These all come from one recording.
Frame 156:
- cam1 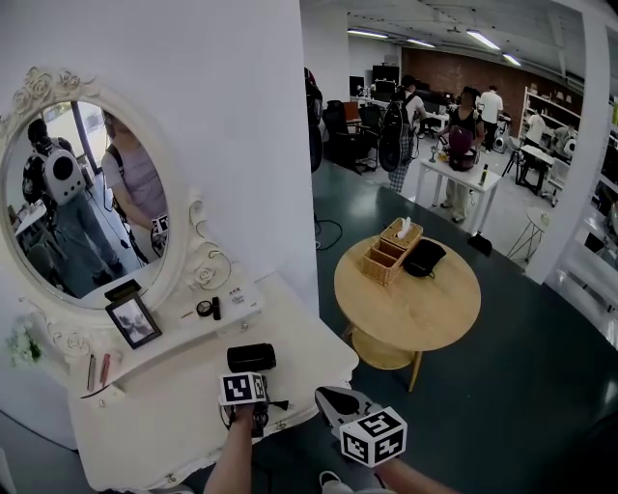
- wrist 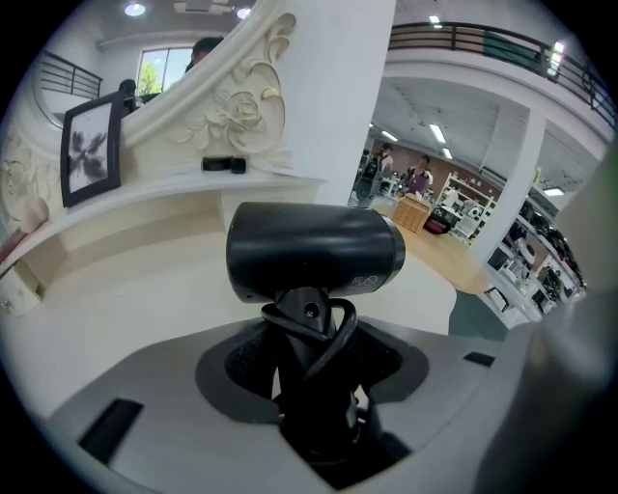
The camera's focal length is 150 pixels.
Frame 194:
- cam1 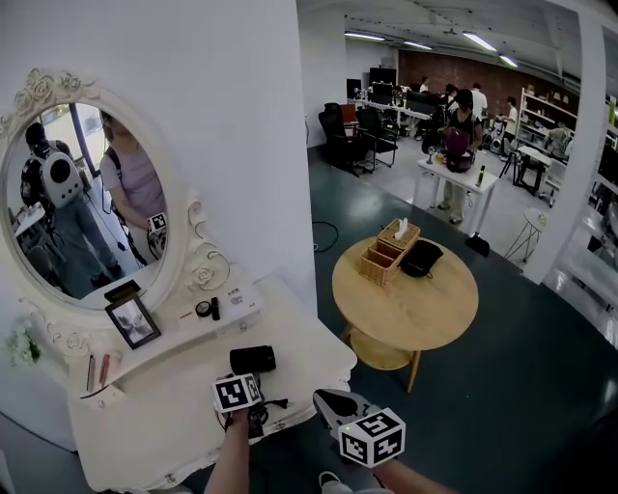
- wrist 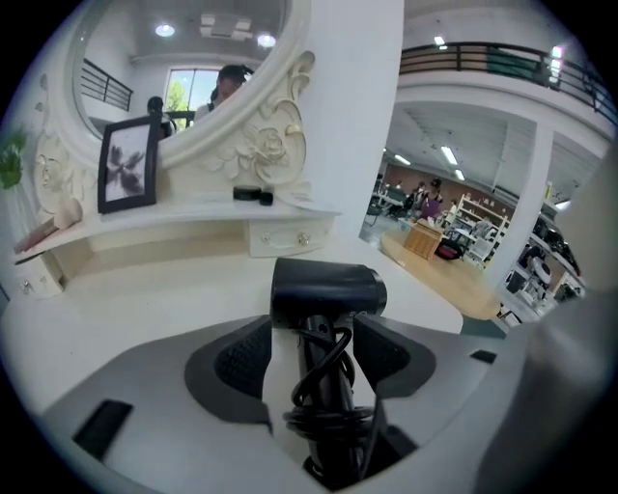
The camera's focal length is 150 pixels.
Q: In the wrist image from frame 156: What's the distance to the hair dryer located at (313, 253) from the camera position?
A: 0.089 metres
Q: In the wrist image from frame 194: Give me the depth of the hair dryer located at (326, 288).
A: 0.118 metres
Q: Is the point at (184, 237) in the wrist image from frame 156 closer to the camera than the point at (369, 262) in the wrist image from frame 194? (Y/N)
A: Y
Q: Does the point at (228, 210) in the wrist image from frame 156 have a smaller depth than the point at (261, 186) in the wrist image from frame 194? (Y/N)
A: Y
